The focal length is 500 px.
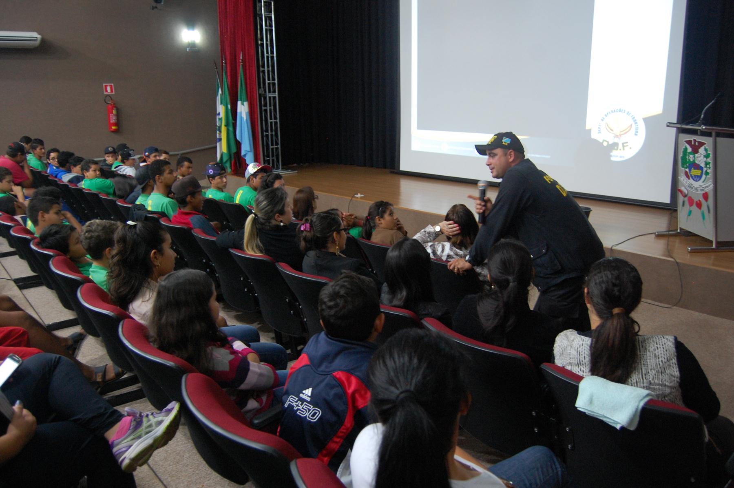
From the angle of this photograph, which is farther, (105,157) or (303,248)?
(105,157)

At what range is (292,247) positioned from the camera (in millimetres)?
3137

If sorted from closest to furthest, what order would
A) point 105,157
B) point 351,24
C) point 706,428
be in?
1. point 706,428
2. point 105,157
3. point 351,24

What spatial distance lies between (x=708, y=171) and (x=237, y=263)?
351cm

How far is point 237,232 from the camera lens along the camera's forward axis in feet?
10.5

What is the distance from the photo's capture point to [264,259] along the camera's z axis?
8.48ft

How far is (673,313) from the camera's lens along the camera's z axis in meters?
3.58

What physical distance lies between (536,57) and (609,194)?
1.93m

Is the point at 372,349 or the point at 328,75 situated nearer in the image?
the point at 372,349

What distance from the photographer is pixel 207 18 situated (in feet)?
33.3

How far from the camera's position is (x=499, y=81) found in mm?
6684

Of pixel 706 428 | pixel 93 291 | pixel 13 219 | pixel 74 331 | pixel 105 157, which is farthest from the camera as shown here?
pixel 105 157

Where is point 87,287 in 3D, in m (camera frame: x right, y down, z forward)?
(-1.15, 0.18, 2.07)

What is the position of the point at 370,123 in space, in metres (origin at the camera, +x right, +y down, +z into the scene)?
(0.07, -2.38, 9.91)

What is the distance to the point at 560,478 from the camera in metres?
1.31

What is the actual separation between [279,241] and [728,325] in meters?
3.00

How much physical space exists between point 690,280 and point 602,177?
249cm

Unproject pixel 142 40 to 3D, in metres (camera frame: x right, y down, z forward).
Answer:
(-4.33, -3.92, 9.62)

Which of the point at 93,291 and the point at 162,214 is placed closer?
the point at 93,291

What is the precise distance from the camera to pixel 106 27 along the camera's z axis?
30.4ft

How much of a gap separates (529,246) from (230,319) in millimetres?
2140

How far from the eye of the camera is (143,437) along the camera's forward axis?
1.42 metres

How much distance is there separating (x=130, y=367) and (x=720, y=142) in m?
4.16
